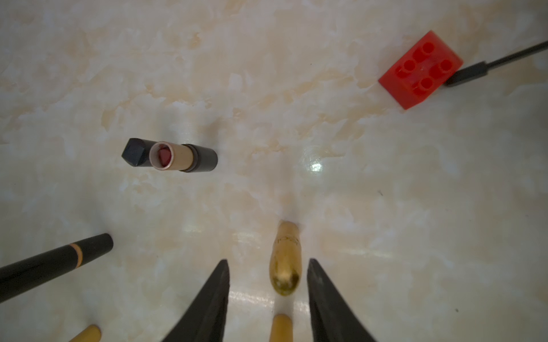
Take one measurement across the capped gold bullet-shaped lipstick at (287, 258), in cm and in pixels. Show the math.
Actual size ≈ 1.8 cm
Edges: (270, 258), (301, 258)
Apparent size = 301 - 270 = 31 px
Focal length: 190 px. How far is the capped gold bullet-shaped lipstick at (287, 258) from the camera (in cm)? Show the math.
Depth = focal length × actual size / apparent size = 190 × 1.8 / 31 = 11.0 cm
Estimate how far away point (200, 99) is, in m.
0.180
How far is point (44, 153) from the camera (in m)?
0.202
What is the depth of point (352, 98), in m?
0.161
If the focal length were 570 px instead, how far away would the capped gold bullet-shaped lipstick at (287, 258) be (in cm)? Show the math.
Depth = focal length × actual size / apparent size = 570 × 1.8 / 31 = 33.1 cm
